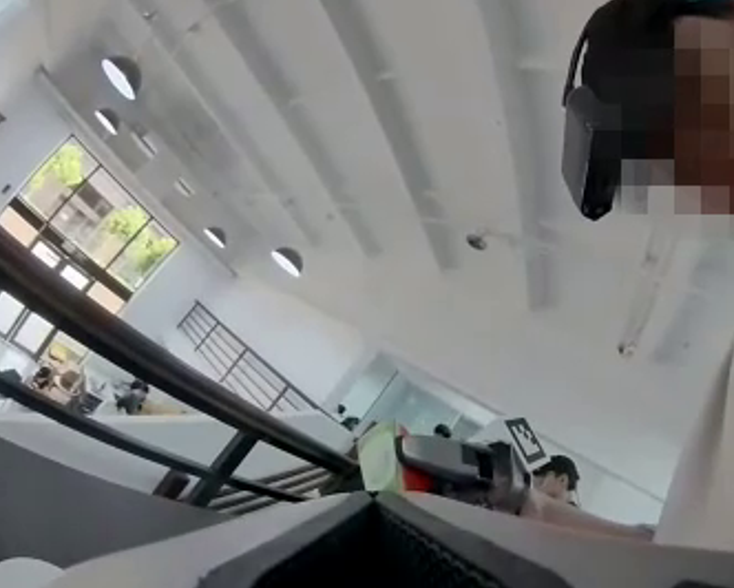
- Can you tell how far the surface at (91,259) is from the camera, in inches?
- The camera is 207.2 in from the surface at (91,259).
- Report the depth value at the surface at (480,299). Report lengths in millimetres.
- Maybe 3840 mm.
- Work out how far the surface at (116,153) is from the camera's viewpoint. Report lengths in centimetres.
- Its depth is about 453.2 cm.
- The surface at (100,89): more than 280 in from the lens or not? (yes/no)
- no
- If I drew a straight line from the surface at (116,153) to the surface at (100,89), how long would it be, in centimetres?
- Around 102.9 cm.
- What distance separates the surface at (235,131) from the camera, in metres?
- Roughly 4.063 m from the viewpoint.
